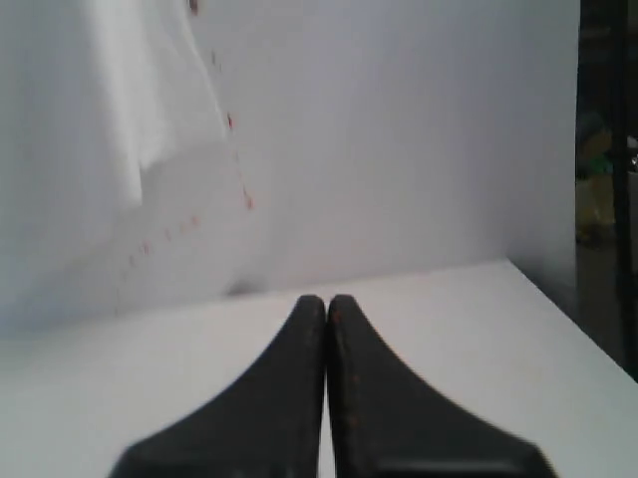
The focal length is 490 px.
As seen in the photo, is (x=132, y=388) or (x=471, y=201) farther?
(x=471, y=201)

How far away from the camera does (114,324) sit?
73.7cm

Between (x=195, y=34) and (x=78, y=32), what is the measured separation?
13.5 centimetres

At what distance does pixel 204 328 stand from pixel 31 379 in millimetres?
216

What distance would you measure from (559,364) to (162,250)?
538mm

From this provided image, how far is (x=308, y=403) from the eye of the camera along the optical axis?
70mm

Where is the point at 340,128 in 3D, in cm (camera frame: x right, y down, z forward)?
(3.0, -12.7, 67.9)

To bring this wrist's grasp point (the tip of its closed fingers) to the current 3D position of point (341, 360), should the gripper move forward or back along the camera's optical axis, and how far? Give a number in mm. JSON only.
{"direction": "back", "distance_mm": 33}

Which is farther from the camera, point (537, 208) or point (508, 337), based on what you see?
point (537, 208)

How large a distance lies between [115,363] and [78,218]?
0.708 feet

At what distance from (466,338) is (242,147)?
38.2 centimetres

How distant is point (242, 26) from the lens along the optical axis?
0.627m

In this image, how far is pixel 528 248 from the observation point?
745 mm

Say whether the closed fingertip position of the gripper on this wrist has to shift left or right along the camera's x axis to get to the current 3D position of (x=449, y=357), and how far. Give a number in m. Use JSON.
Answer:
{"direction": "right", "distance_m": 0.141}

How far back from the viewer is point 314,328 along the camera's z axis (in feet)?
0.321

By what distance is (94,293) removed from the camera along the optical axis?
750mm

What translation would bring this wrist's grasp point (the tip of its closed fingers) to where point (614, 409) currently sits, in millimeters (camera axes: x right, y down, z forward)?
(256, 132, 311)

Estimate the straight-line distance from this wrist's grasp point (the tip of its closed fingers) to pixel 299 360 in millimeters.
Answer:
37

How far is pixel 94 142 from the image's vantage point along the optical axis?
654 millimetres

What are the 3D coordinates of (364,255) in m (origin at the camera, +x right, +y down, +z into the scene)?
(0.070, 0.054, 0.748)

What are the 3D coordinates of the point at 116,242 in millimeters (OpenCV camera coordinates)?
(-297, 33, 724)

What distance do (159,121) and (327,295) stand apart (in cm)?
33.4

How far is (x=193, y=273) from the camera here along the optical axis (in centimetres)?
74.7

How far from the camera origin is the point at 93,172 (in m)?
0.675
